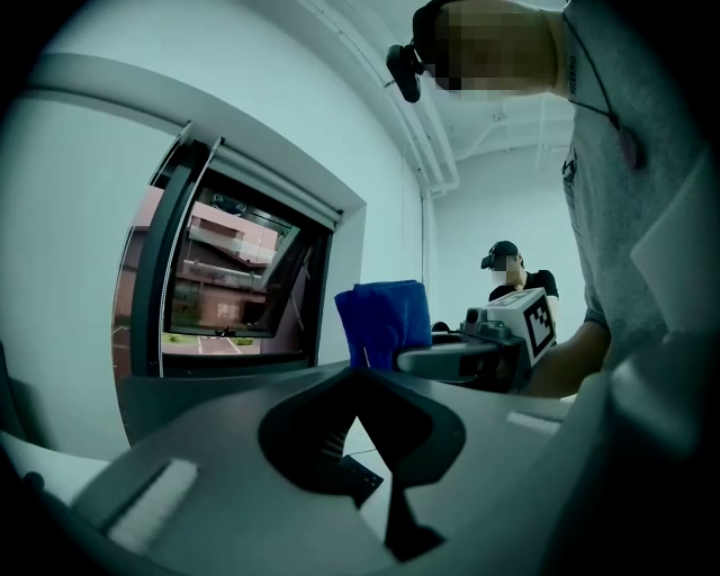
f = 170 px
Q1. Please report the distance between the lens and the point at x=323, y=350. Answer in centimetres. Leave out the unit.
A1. 86.1

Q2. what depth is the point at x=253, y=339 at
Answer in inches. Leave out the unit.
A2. 38.1

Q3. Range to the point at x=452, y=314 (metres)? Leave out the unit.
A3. 1.667

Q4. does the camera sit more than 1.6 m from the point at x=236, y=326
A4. No

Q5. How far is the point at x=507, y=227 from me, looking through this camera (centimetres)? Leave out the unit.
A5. 145.4

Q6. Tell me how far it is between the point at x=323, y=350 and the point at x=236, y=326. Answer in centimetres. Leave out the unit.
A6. 54.8

